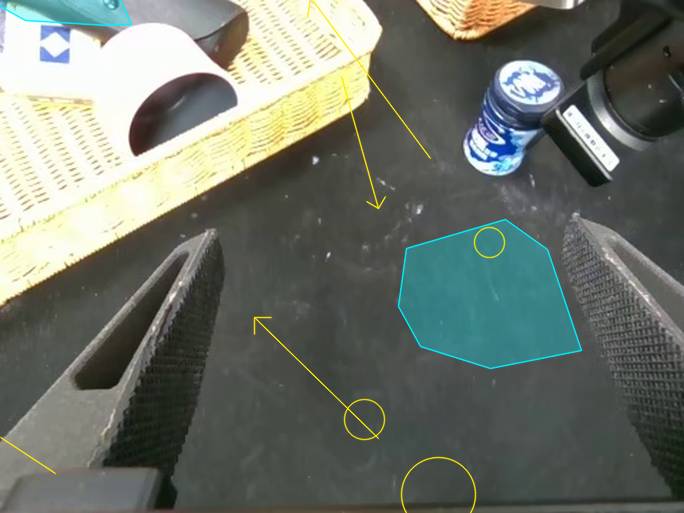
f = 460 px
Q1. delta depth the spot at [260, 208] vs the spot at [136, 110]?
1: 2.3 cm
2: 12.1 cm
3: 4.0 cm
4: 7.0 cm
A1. 4

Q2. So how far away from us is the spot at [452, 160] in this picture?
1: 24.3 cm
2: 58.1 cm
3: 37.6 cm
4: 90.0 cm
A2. 3

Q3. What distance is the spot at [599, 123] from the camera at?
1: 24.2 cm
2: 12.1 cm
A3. 1

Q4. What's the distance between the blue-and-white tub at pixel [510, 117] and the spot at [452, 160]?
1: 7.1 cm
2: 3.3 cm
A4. 1

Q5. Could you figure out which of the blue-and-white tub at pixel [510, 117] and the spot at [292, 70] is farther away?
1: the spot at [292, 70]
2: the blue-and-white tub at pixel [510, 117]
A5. 1

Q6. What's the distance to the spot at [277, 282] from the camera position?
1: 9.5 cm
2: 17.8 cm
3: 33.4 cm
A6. 3

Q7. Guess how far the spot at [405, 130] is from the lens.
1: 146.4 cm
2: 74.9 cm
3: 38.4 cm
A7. 3

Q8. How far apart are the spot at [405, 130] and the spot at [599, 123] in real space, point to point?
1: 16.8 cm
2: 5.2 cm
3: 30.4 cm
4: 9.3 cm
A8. 1

